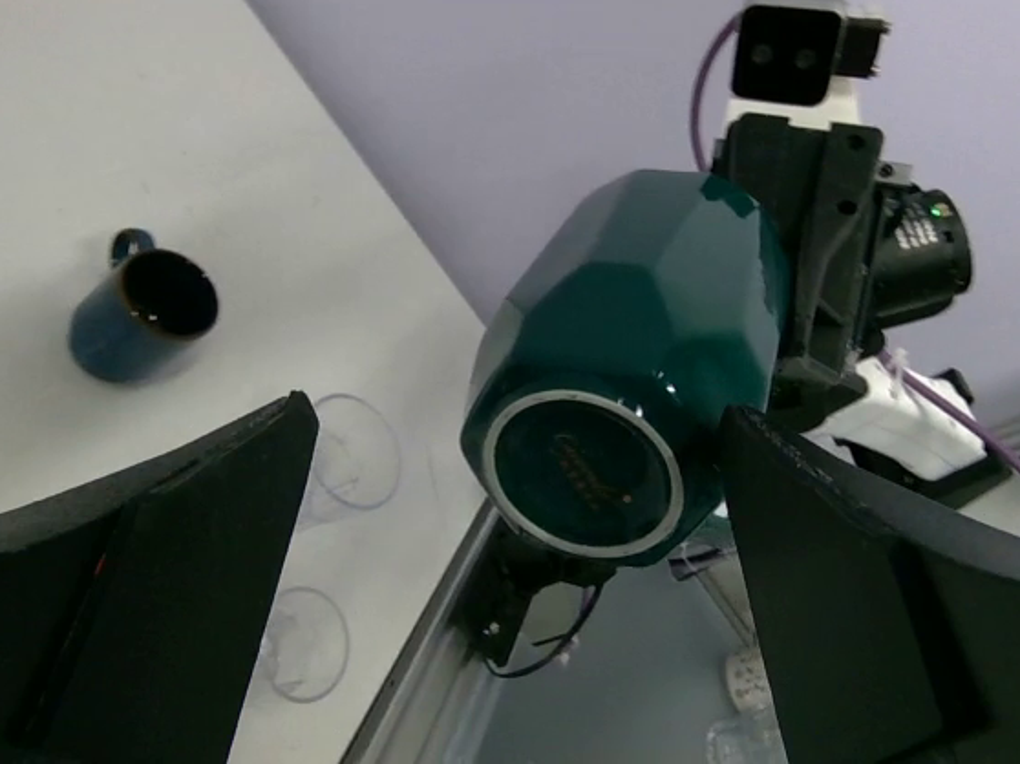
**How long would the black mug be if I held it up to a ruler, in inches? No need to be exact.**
4 inches

